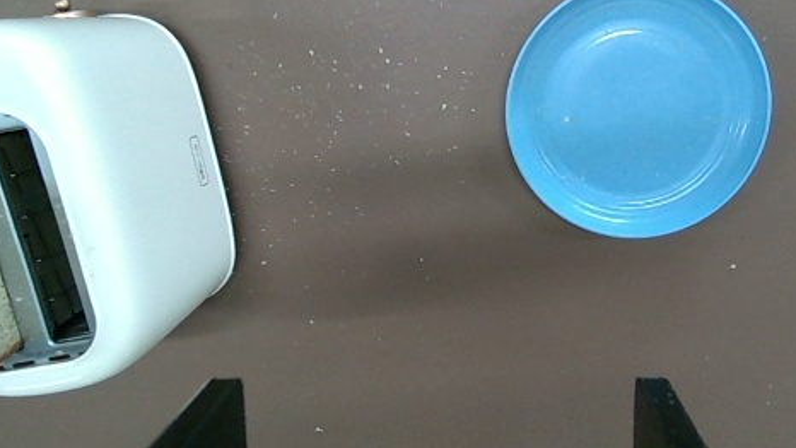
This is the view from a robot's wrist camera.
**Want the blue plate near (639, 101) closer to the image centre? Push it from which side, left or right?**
Right.

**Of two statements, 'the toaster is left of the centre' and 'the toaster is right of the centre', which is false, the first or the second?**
The second.

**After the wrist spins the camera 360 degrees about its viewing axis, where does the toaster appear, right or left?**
Left.

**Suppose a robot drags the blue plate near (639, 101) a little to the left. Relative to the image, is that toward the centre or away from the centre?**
Toward the centre.

